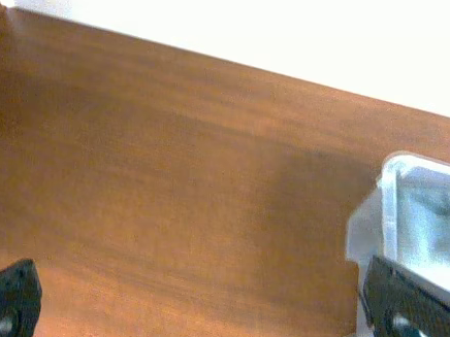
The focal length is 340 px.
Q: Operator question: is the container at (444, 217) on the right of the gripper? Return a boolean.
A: True
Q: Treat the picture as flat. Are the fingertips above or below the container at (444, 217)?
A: Below
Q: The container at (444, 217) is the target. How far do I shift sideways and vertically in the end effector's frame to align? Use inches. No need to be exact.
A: right: 10; down: 5
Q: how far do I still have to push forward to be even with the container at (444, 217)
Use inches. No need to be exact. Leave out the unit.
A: 9
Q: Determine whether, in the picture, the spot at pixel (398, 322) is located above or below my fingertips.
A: Below
